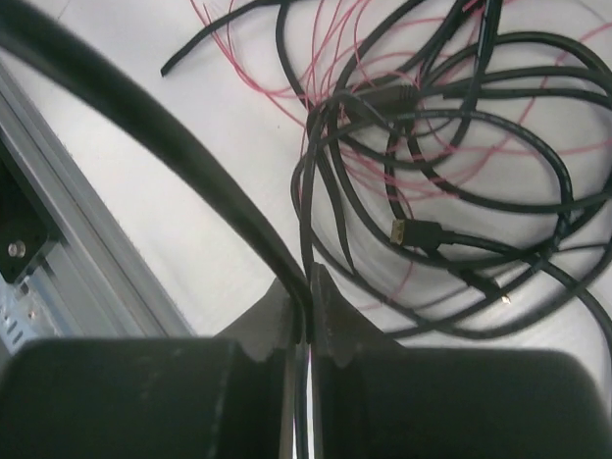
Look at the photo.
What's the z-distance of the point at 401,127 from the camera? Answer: About 9 inches.
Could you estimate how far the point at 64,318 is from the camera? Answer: About 12 inches.
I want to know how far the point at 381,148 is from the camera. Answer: About 9 inches.
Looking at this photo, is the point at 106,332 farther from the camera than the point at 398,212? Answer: Yes.
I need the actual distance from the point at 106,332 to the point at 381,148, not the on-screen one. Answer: About 10 inches.
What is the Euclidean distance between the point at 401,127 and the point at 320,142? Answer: About 2 inches.
